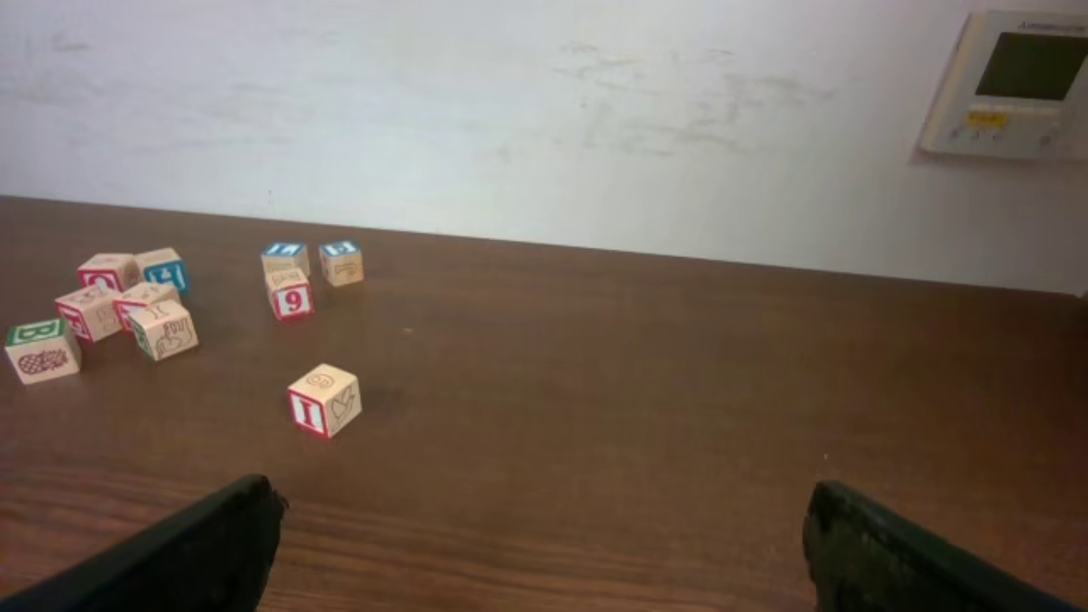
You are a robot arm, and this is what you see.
How wide do my fingers need to spread to hold the beige block at pixel column 323, row 393 in cm?
About 4.5cm
Need depth of the green block at pixel column 31, row 332 from the camera. (in cm)
About 36.7cm
How far away from the viewer does the beige block at pixel column 323, row 393 sit in cm?
About 33.1cm
